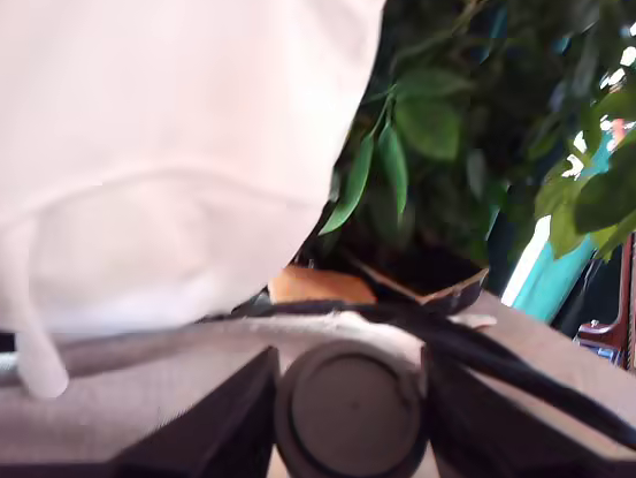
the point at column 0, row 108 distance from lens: 21.0 cm
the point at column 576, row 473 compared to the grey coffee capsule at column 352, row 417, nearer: the point at column 576, row 473
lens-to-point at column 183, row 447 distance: 8.5 cm
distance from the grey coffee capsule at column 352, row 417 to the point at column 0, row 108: 19.0 cm
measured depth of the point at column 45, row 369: 26.1 cm
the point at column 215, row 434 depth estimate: 8.9 cm
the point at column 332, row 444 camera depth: 10.6 cm
